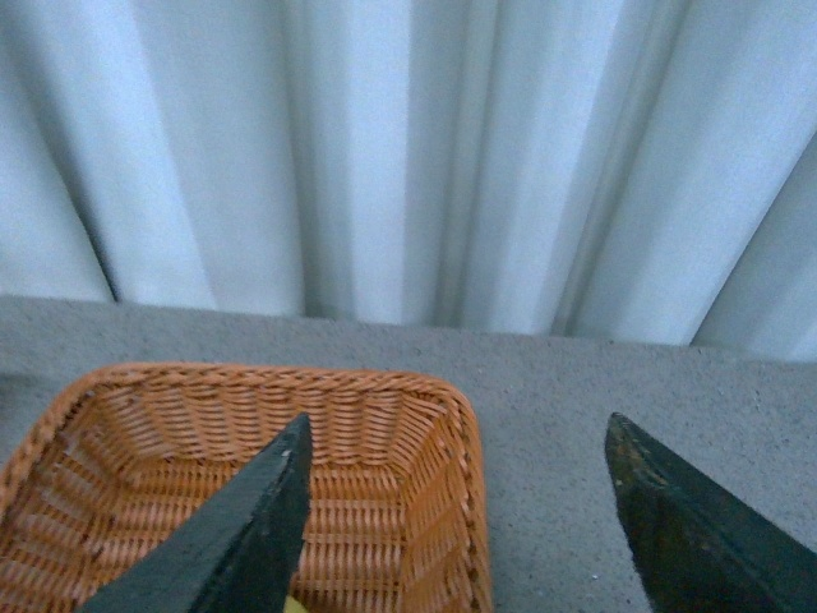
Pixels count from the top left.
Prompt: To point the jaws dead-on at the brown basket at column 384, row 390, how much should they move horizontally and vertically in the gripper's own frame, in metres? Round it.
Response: 0.02 m left, then 0.13 m down

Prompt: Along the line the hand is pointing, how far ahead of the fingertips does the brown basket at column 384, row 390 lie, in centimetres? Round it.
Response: 17 cm

